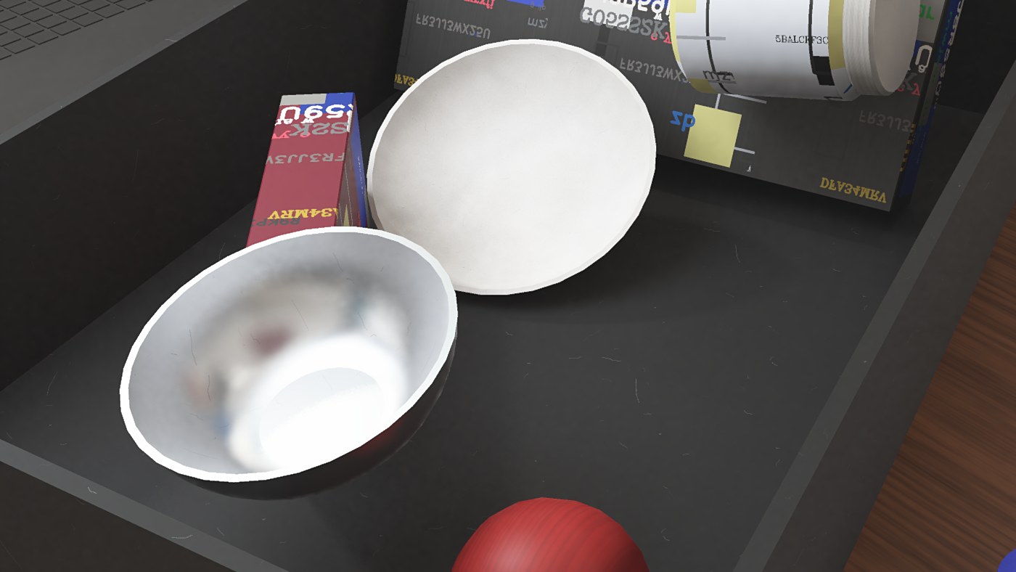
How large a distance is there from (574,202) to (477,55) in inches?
4.05

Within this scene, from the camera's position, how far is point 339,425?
1.619 ft

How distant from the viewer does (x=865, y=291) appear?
2.178 ft

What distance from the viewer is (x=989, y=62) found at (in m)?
0.790

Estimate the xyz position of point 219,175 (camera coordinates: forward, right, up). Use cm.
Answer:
(72.2, -16.3, 6.3)

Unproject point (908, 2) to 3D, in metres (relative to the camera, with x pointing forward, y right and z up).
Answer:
(0.631, 0.198, 0.140)

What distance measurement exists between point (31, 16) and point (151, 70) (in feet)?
1.204

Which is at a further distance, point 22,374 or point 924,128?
point 924,128

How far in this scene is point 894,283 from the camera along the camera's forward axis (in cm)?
47.3

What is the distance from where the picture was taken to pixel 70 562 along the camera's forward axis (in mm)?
427

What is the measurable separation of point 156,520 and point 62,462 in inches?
8.43

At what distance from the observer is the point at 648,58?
2.406 feet

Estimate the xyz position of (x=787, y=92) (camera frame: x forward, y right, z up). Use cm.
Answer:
(63.6, 13.9, 9.6)

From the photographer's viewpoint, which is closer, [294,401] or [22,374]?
[294,401]

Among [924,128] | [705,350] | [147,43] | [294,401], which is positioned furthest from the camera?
[147,43]

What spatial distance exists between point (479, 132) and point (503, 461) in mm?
233

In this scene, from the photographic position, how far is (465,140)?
0.732m

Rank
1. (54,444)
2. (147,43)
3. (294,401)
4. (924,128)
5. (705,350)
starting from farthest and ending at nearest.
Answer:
(147,43)
(924,128)
(705,350)
(54,444)
(294,401)

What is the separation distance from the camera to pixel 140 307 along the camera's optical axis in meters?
0.673

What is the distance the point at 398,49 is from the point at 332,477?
469 millimetres

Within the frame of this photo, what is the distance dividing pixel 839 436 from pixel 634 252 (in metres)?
0.291

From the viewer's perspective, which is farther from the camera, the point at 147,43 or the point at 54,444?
the point at 147,43

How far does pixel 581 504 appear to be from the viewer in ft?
1.496
